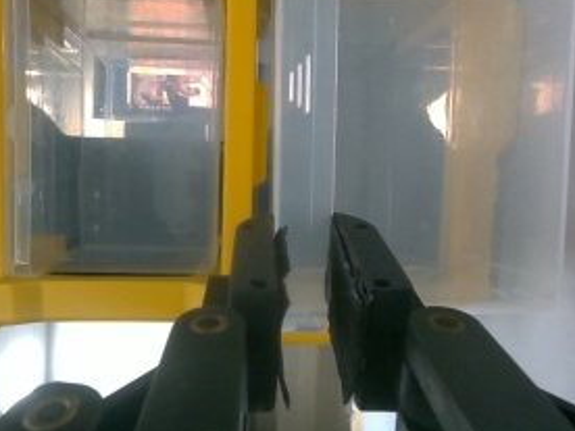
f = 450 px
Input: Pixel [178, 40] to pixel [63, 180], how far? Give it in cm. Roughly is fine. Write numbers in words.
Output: seven centimetres
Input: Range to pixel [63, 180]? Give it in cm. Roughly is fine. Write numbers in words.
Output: seventeen centimetres
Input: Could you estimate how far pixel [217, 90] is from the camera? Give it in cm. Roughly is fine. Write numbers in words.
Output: eighteen centimetres
